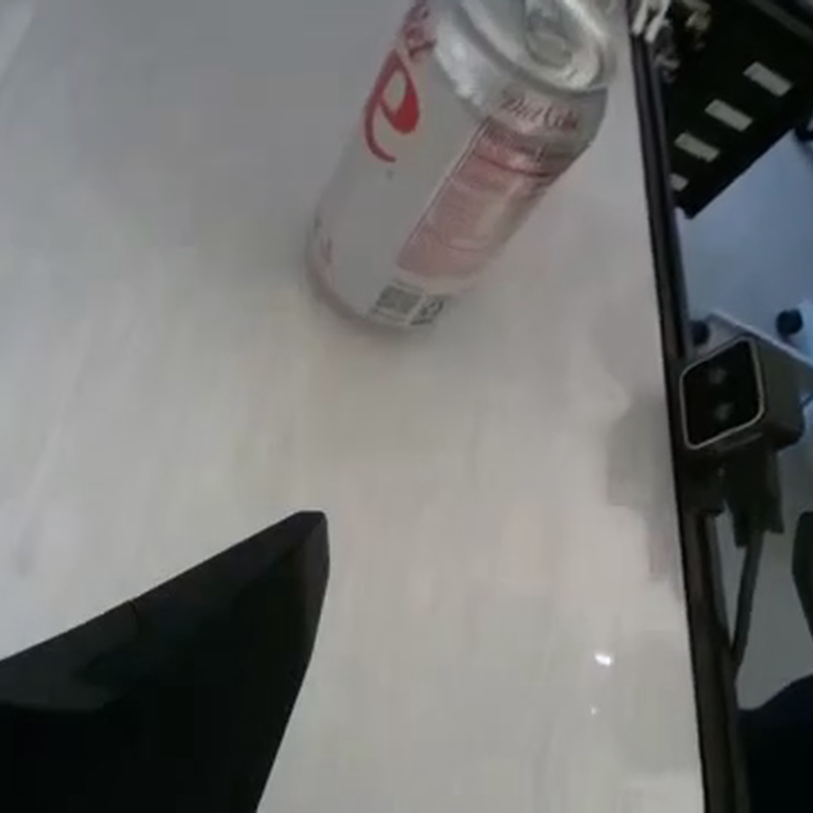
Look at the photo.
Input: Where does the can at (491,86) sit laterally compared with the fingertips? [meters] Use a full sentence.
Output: The sideways correction needed to align the end effector with the can at (491,86) is 0.010 metres to the left.
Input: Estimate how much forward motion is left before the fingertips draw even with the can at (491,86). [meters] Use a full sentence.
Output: The remaining forward travel before the fingers are even with the can at (491,86) is 0.117 metres.
